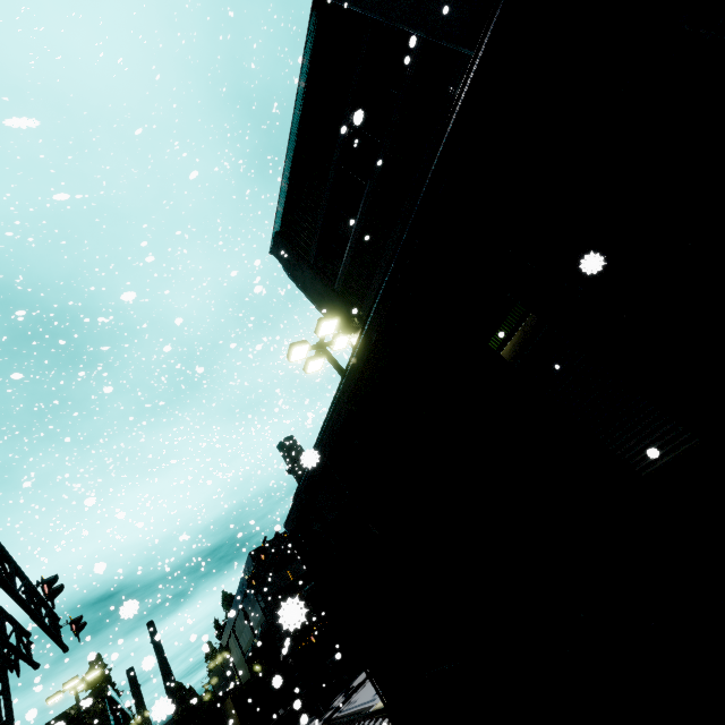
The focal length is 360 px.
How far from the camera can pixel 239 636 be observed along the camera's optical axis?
3888 centimetres

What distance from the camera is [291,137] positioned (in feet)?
40.4

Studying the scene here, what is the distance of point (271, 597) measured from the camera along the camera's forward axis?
81.3 ft

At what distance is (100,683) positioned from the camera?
4475cm

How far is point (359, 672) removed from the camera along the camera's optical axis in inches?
986

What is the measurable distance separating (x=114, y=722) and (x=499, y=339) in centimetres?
4896

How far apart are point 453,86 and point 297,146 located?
6342mm

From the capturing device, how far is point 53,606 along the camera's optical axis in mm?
10250

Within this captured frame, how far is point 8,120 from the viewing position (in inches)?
61.2

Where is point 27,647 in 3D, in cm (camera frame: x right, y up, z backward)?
(-1110, -945, -1202)

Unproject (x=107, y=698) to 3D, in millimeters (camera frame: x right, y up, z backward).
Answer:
(-19687, -25886, -27938)

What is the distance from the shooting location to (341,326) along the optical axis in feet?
41.4

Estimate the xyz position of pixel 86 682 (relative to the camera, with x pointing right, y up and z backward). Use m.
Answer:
(-33.43, -38.79, -43.94)

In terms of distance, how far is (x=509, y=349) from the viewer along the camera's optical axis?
8.45 metres

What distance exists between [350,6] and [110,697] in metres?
44.5

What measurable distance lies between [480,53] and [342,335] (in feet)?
34.8
